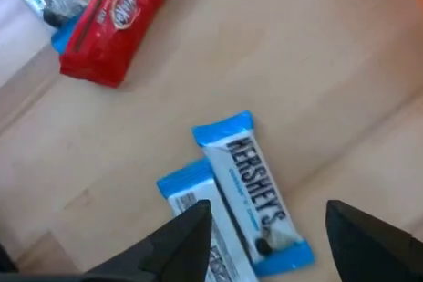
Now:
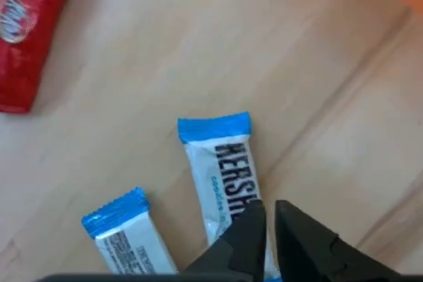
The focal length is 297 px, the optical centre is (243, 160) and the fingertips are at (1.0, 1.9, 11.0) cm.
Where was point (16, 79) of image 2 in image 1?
[116, 59]
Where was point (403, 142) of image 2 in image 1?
out of view
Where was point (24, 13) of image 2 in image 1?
[133, 5]
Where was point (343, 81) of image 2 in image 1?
[391, 109]
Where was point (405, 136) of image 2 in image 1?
out of view
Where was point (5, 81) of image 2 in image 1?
[107, 59]
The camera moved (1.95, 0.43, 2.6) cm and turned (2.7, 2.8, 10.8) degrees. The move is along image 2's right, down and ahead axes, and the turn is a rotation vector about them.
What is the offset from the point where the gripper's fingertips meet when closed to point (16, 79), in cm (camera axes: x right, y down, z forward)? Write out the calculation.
Same point in image 1: (116, 59)
Lens distortion: small
With the camera's turn undone = (116, 59) rotated by (-2.7, -2.8, -10.8) degrees = (85, 99)
Shift in x = 85 − 16 = 69 px
Pixels from centre = 85 − 243 = -158 px
Depth = (focal length × move right − pixels from centre × move ahead) / shift = (297 × 1.95 − (-158) × 2.6) / 69 = (579.15 − (-410.8)) / 69 = 989.95 / 69 = 14.3 cm
Right of the camera ≈ -11.1 cm
Down from the camera ≈ -4.0 cm
Offset = (right, down, depth) − fingertips = (-11.1, -4.0, 14.3) − (1.0, 1.9, 11.0) = (-12.1, -5.9, 3.3) cm
Between the fingers? no
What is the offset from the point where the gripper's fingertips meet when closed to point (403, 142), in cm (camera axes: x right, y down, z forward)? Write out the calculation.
Same point in image 1: out of view, so can't triangulate
Estimated depth ≈ 14.2 cm
Right of the camera = (x − centre x) × depth / focal length = (403 − 243) × 14.2 / 297 = 7.6 cm
Down from the camera = (y − centre y) × depth / focal length = (142 − 160) × 14.2 / 297 = -0.9 cm
Offset = (right, down, depth) − fingertips = (7.6, -0.9, 14.2) − (1.0, 1.9, 11.0) = (6.6, -2.8, 3.2) cm
Between the fingers? no
